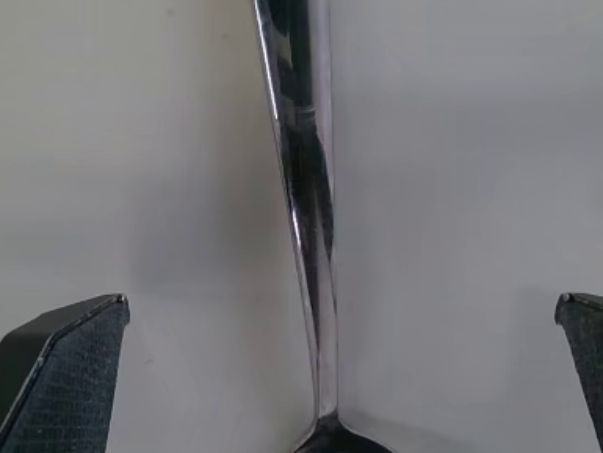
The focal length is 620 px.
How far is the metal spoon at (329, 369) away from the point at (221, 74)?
About 5.8cm, straight-line.
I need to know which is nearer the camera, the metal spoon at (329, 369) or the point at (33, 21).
Closer: the point at (33, 21)
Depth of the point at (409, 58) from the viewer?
It's roughly 9.9cm from the lens.
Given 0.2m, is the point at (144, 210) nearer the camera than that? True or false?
True.
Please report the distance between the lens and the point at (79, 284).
10.3cm from the camera.
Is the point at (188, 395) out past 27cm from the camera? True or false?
False.
